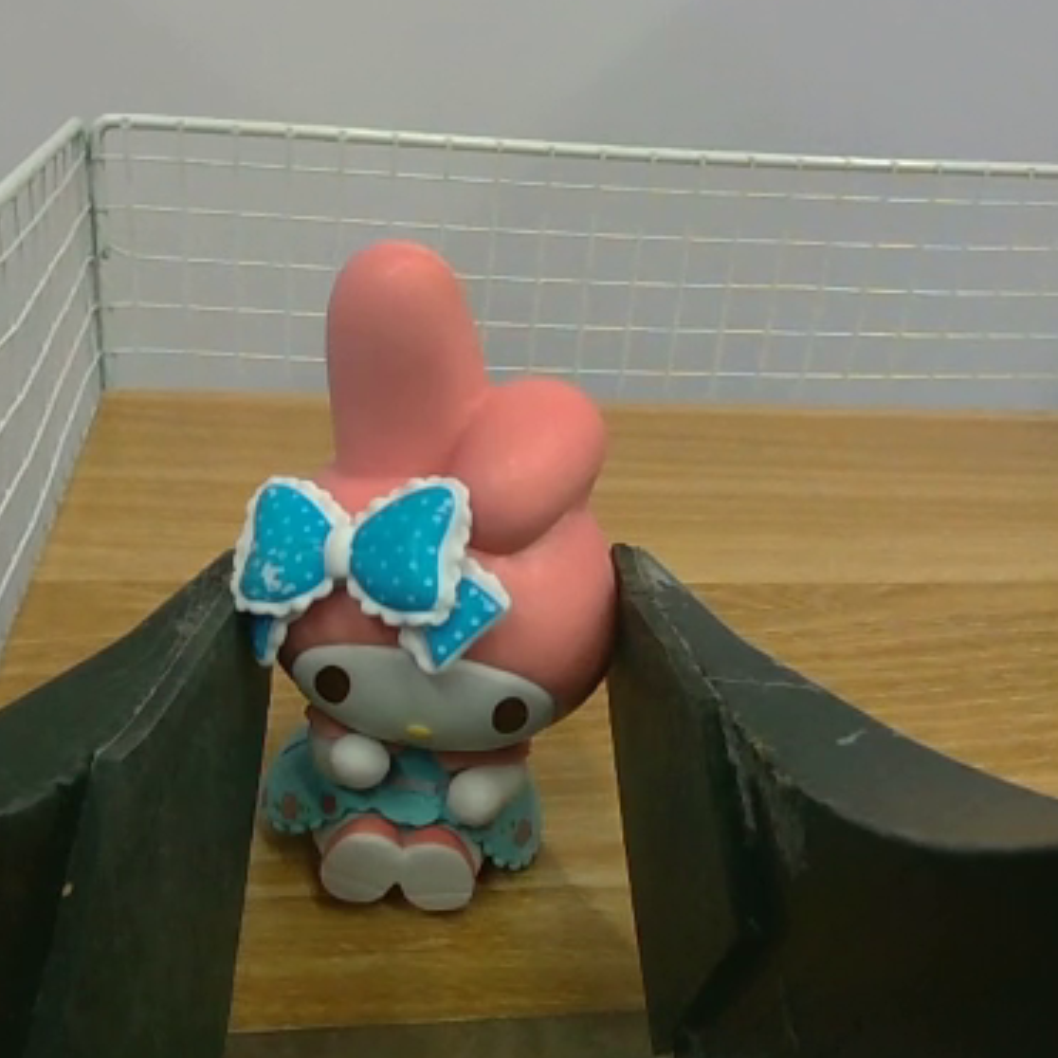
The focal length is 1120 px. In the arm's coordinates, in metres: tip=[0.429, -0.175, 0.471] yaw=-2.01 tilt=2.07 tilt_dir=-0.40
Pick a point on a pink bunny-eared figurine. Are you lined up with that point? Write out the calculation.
Pink bunny-eared figurine: at (430, 587)
Spot straight below the gripper: (424, 783)
Offset right in the picture: about -0.002 m
Offset up in the picture: about -0.034 m (measured parallel to the ground, though from here the point appears above the landing spot)
Picture right, in the arm's axes = (cos(yaw), sin(yaw)) = (cos(-2.01), sin(-2.01)) = (-0.425, -0.905)
Picture up, in the arm's axes = (-sin(yaw), cos(yaw)) = (0.905, -0.425)
Move = offset right * picture right + offset up * picture up = -0.002 * (-0.425, -0.905) + (-0.034) * (0.905, -0.425) = (-0.030, 0.016) m
Target = tip + move = (0.429, -0.175) + (-0.030, 0.016) = (0.399, -0.159) m
Length of the move = sqrt((-0.030)^2 + 0.016^2) = 0.034 m
Lined up (within 0.02 m)? 0.034 >= 0.02, so no
